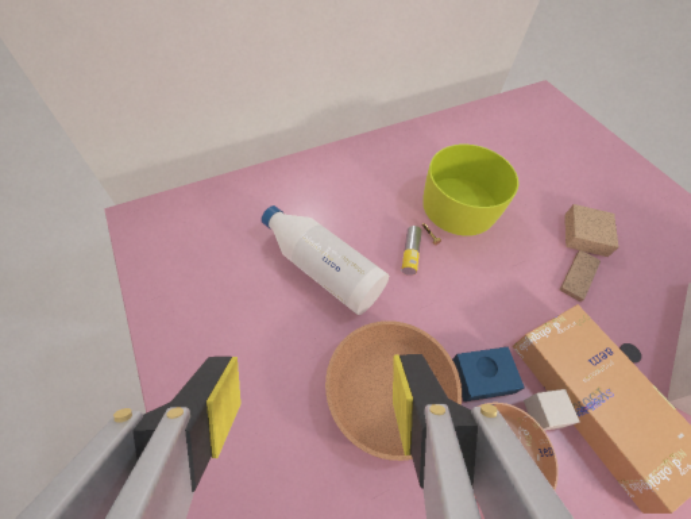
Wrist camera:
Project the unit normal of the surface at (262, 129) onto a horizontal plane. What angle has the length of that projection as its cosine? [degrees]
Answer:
0 degrees.
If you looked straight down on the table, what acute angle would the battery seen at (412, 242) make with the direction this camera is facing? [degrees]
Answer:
8 degrees.
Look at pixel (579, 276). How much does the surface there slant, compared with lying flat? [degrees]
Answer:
0 degrees.
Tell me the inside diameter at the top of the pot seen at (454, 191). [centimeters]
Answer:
11.9 cm.
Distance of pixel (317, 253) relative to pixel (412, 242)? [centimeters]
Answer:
14.0 cm.
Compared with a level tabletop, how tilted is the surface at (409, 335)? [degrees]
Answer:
71 degrees.
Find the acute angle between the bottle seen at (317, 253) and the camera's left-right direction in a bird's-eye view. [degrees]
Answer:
41 degrees.
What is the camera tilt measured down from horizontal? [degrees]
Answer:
57 degrees.
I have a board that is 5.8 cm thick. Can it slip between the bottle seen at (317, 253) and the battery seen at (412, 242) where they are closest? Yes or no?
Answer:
No.
